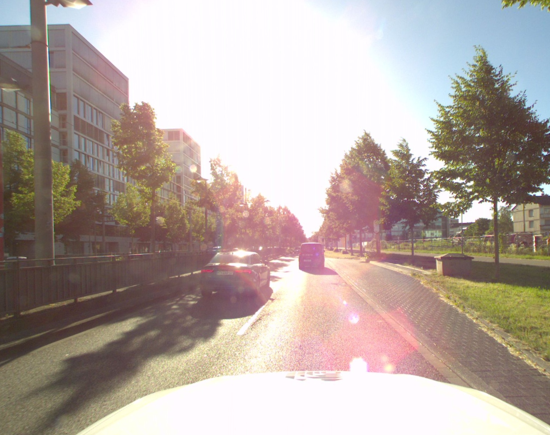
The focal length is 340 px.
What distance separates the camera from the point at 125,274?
9621 millimetres

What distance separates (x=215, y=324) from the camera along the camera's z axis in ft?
22.1

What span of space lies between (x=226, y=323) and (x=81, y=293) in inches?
135

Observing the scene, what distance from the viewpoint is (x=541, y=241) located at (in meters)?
26.3

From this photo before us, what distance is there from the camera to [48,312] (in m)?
6.65

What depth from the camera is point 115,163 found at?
11326mm

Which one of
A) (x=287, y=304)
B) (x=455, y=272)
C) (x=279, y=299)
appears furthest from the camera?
(x=455, y=272)

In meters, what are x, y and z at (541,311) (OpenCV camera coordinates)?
(5.13, 1.78, 5.92)

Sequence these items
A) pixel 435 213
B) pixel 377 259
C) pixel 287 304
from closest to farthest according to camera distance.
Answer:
pixel 287 304
pixel 435 213
pixel 377 259

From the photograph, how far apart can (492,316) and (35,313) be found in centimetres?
830

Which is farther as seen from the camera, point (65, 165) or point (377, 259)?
point (377, 259)

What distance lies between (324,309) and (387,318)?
1.67 meters

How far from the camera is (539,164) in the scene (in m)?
9.32

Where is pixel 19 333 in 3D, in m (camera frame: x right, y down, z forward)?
(-4.09, 1.87, 5.82)

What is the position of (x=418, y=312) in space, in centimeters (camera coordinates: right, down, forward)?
(315, 203, 697)

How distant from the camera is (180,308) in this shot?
847 centimetres

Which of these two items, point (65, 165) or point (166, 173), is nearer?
point (166, 173)

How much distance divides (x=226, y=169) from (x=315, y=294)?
43.9ft

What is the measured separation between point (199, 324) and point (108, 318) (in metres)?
2.13

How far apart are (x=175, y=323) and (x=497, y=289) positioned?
8.15 meters

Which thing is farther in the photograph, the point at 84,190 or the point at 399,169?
the point at 84,190

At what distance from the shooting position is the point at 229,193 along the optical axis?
22.1m

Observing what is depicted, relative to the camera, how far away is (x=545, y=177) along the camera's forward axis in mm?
9477
